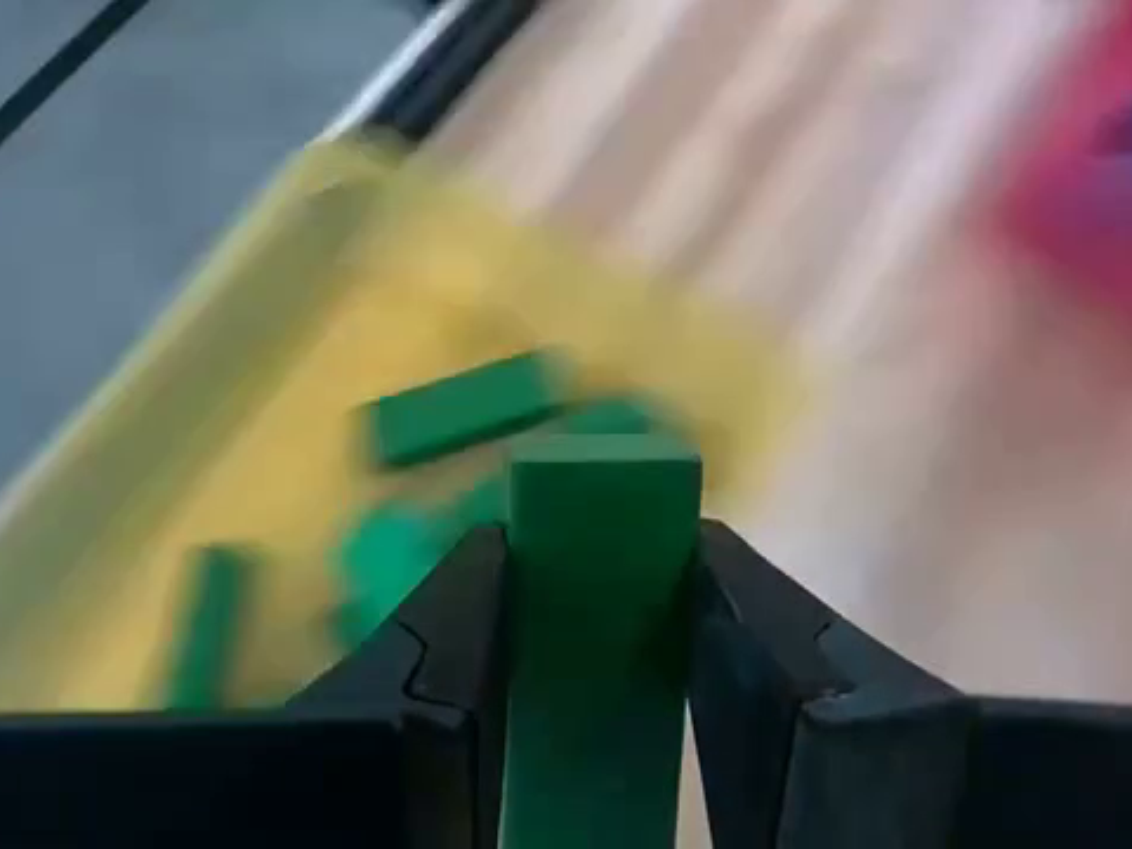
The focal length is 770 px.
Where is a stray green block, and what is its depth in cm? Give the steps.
Location: (211, 633)
Edge pixels: (181, 623), (239, 636)
Span in pixels = √((239 - 181)² + (636 - 623)²) = 59 px
True span ≈ 2.0 cm
Depth = focal length × true span / span in pixels = 770 × 2.0 / 59 = 26.1 cm
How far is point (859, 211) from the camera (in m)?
0.319
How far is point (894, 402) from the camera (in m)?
0.288
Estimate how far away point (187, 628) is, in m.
0.261
